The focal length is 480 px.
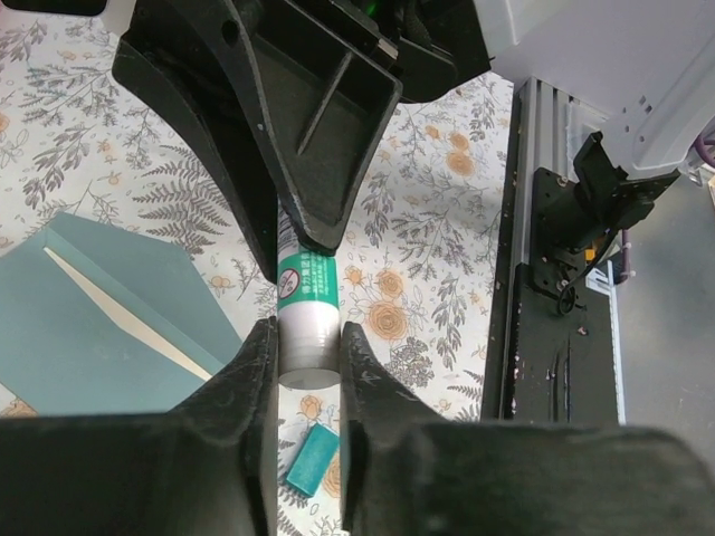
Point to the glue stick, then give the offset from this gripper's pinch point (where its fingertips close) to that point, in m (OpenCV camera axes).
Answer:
(306, 293), offset (-0.001, -0.013, -0.007)

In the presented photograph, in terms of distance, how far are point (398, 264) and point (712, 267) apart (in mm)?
490

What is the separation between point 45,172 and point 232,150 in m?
0.333

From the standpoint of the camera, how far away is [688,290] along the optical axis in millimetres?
656

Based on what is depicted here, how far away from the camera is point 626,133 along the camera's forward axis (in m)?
0.465

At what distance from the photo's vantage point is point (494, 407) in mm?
467

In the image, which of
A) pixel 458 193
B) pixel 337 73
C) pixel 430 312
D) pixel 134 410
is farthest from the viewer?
pixel 458 193

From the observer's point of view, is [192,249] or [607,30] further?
[607,30]

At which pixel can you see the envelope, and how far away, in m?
[55,335], 0.348 m

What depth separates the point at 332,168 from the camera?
16.4 centimetres

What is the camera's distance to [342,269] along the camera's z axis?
0.476 meters

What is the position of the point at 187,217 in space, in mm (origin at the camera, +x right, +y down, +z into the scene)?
(-161, -48, 442)

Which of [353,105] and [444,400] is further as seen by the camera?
[444,400]

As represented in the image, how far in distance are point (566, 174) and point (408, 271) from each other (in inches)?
13.02

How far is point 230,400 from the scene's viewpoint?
0.083 metres

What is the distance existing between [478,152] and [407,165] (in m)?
0.122

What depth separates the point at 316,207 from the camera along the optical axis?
0.500 feet

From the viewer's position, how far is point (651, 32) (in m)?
0.715

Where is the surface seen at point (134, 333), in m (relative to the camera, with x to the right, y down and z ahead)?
(-0.179, 0.052, 0.371)
